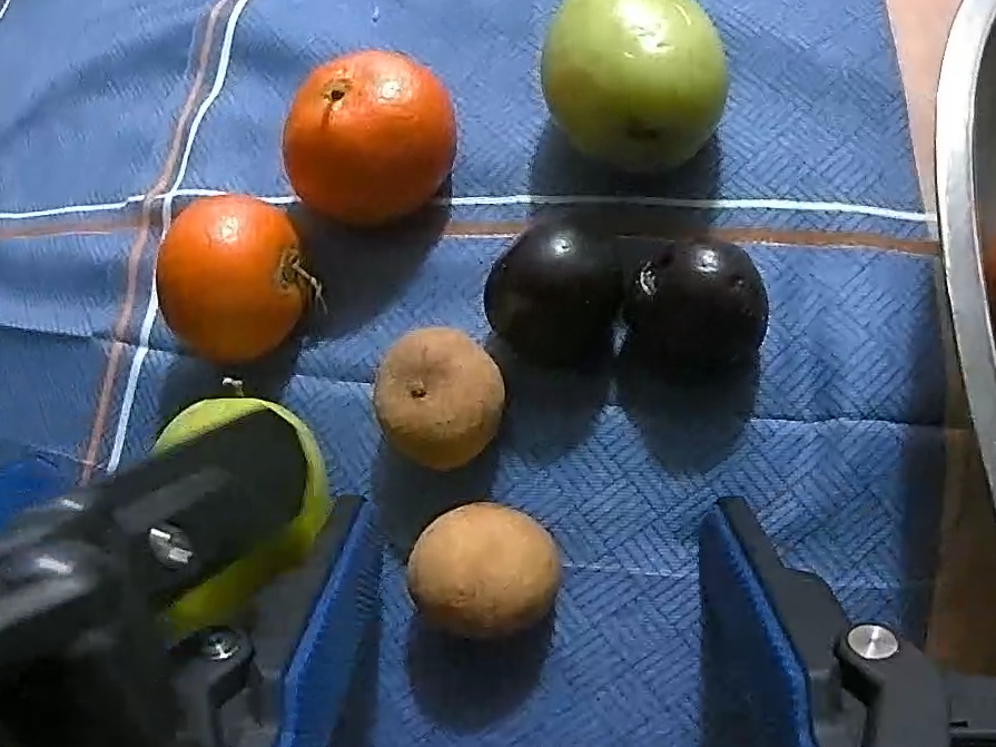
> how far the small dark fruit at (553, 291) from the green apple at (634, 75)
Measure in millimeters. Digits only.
42
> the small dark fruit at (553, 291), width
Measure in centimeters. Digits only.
2.5
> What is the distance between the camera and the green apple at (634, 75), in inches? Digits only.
4.6
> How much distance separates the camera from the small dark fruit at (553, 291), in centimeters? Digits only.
12.1
